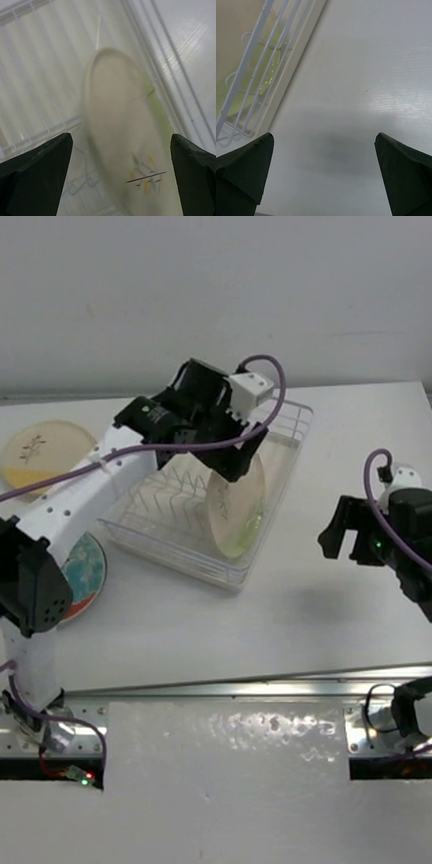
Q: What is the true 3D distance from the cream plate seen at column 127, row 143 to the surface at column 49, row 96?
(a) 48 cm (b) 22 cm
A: b
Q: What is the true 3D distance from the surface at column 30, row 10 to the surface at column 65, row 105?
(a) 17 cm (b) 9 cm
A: a
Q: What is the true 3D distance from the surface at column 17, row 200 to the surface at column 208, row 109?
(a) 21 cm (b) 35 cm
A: b
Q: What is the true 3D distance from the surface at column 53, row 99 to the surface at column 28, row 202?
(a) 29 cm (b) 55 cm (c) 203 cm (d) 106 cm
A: a
